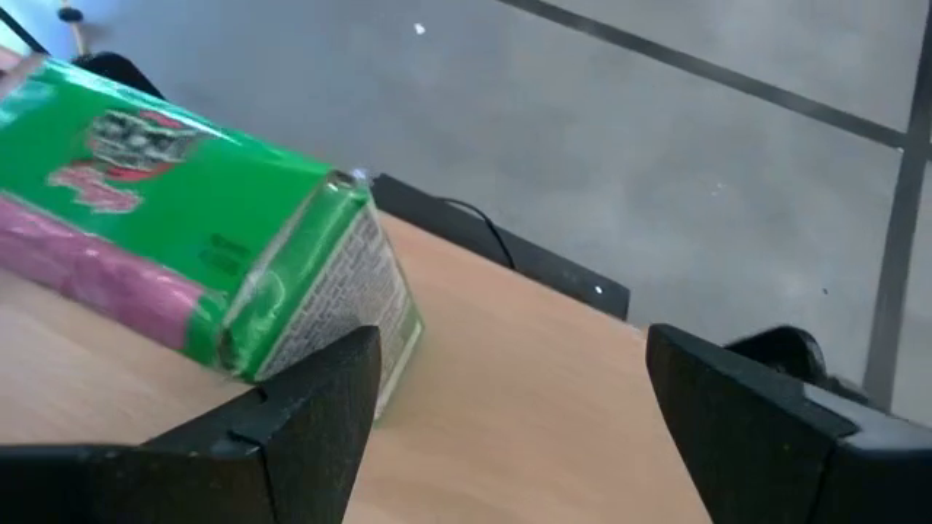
the green cereal box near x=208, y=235 left/right of gripper: Left.
the green cereal box vertical offset from gripper line, end-effector frame: Up: 3.4 cm.
range to the green cereal box: 7.4 cm.
